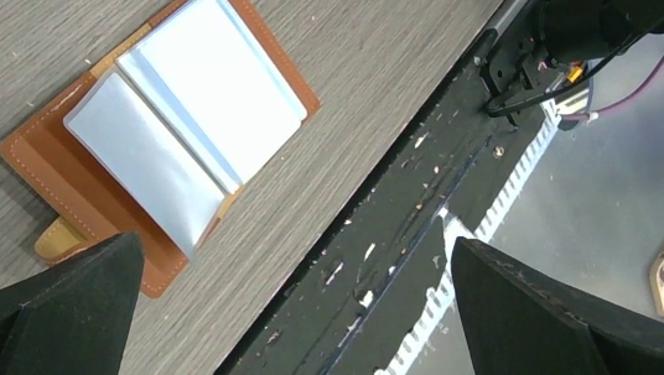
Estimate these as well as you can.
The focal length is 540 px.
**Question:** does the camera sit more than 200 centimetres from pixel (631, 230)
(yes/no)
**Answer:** No.

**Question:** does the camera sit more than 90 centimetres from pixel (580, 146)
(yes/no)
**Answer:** No.

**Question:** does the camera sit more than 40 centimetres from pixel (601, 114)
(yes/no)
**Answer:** Yes.

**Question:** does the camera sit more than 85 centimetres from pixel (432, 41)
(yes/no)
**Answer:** No.

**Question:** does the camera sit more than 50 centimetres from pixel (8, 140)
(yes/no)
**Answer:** No.

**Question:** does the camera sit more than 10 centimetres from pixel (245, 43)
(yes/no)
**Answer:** Yes.

